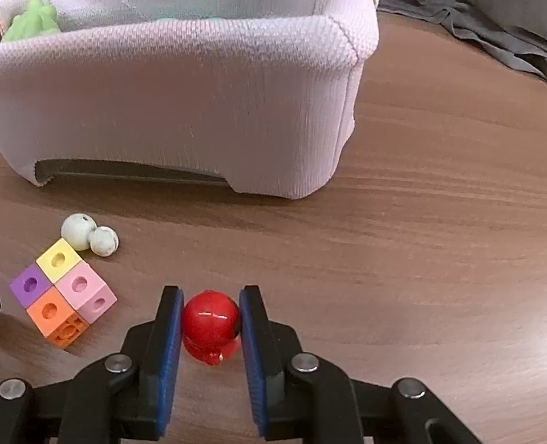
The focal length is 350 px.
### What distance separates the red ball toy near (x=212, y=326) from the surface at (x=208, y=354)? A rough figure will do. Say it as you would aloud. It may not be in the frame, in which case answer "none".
Two centimetres

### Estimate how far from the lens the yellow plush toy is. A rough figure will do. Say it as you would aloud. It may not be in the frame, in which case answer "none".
none

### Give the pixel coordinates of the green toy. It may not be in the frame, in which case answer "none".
(x=31, y=20)

